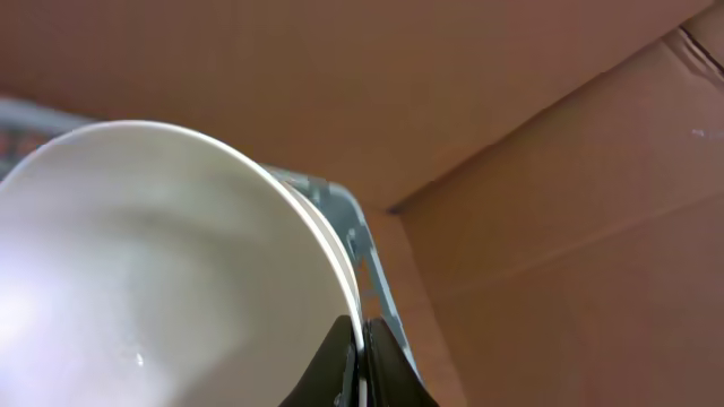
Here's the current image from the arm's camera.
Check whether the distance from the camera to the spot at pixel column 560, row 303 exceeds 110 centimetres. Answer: no
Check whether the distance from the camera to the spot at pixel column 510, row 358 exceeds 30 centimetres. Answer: yes
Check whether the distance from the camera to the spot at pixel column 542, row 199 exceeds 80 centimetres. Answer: no
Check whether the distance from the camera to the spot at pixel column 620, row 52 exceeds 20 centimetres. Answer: yes
